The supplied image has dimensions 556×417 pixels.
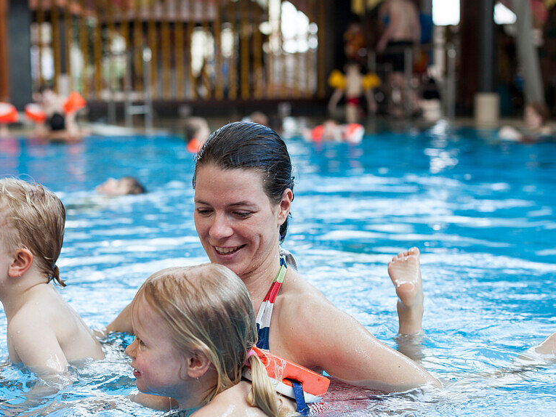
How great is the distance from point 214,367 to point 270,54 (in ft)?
63.3

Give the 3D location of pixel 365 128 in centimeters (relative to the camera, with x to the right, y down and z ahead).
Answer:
(153, -140, 1493)

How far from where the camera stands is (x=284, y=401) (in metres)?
2.06

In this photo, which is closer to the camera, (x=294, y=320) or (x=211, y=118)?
(x=294, y=320)

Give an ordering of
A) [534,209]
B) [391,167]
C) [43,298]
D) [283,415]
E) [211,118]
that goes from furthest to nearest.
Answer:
[211,118] → [391,167] → [534,209] → [43,298] → [283,415]

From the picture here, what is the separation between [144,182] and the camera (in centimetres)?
799

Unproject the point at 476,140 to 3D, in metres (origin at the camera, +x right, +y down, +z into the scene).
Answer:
(2.79, -0.96, 12.05)

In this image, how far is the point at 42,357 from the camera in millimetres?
2420

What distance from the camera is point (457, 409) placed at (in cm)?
230

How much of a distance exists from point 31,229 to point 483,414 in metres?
1.38

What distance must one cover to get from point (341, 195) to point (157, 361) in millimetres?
5328

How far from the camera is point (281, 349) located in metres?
2.22

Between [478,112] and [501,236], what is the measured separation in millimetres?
10623

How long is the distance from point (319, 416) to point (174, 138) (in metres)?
11.1

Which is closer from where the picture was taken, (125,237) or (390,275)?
(390,275)

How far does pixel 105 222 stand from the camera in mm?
5779

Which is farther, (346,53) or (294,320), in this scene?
(346,53)

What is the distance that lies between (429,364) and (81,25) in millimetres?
17470

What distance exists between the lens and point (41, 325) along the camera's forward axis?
2446mm

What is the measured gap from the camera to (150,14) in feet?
63.8

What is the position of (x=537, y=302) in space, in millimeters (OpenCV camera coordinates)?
(1104, 401, 3642)

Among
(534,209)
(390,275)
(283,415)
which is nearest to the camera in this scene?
(283,415)

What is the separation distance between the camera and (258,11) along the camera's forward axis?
20.3 metres
